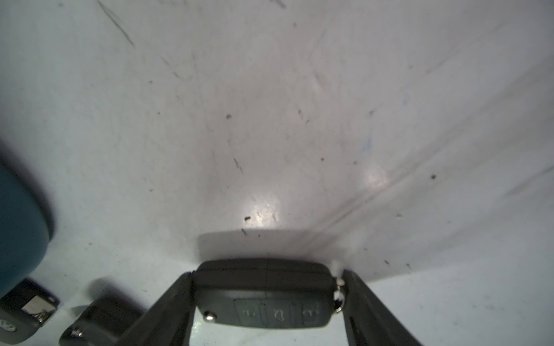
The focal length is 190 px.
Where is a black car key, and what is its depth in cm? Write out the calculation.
Location: (258, 293)
Edges: (194, 290), (333, 296)
Span in pixels = √((333 - 194)² + (296 - 290)²) = 139 px
True span ≈ 5.7 cm
Distance from the camera = focal length × true span / span in pixels = 190 × 5.7 / 139 = 7.8 cm
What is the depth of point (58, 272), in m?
0.118
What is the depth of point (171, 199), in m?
0.084
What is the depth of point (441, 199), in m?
0.069
